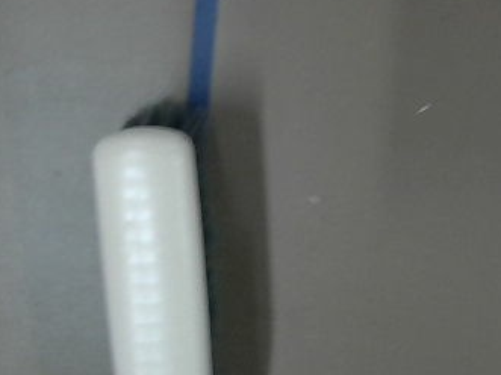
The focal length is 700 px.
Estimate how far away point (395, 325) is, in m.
0.326
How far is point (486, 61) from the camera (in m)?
0.300
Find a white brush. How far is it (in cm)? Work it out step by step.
Location: (146, 174)
Endpoints: (109, 329), (208, 320)
Apparent span = √((208 − 109)² + (329 − 320)²) = 99 px
True span ≈ 3.9 cm
Distance from the camera = focal length × true span / apparent span = 700 × 3.9 / 99 = 27.6 cm
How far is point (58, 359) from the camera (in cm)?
33.6
